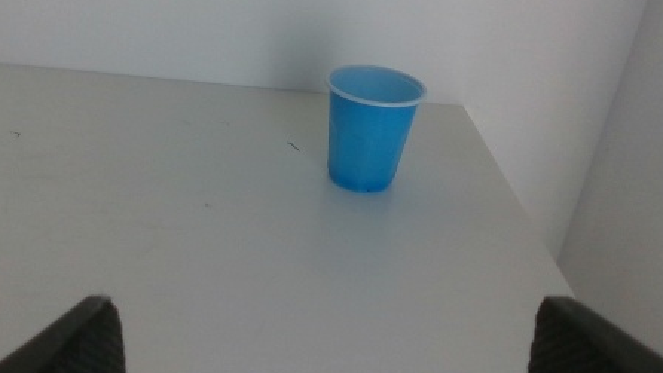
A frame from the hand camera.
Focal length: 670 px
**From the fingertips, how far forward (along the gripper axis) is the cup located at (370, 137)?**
34.4 cm

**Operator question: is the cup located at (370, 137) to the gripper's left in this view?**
No

